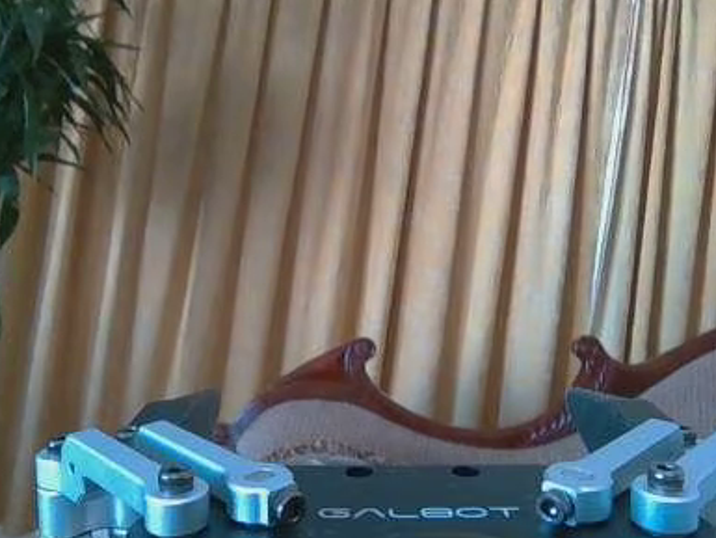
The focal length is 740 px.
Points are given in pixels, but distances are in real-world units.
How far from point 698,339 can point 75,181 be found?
6.341 ft

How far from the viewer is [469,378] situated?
2.369m

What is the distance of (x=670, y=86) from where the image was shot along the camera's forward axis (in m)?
2.371

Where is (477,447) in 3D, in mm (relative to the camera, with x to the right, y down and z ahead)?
(289, 433, 1803)

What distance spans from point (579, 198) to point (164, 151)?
1.363 metres

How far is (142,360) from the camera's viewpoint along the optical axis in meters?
2.414

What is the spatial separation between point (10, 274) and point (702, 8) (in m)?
2.445

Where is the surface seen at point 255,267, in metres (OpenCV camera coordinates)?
(-0.335, -0.008, 2.409)

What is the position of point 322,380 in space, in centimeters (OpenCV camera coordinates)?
(-8.8, 27.6, 184.0)

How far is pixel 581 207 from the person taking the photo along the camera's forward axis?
2.346 metres

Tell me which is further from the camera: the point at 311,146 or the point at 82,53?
the point at 311,146

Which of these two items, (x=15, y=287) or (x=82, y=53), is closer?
(x=82, y=53)

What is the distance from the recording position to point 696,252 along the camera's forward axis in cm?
238.3

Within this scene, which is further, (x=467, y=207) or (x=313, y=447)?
(x=467, y=207)

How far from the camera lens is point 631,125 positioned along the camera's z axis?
2354 mm

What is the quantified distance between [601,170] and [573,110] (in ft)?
0.699

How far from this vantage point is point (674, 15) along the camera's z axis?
2.373 m

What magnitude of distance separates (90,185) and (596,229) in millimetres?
1660

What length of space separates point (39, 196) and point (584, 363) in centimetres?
178.1

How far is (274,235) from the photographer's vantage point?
2.405m

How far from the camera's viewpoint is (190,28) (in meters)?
2.404
